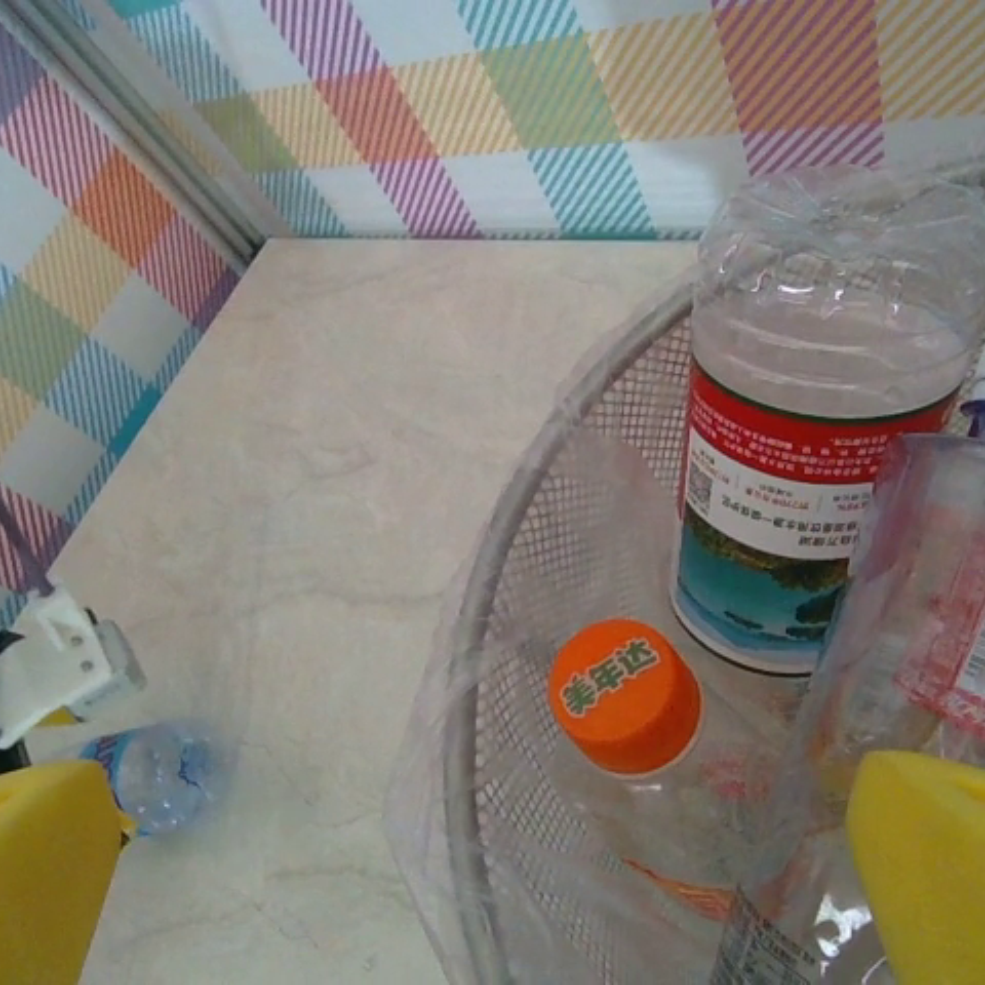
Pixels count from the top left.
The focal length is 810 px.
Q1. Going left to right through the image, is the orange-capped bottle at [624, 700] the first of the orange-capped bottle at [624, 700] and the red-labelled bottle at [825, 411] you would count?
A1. Yes

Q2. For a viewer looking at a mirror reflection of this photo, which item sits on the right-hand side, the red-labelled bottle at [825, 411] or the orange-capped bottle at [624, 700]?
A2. The orange-capped bottle

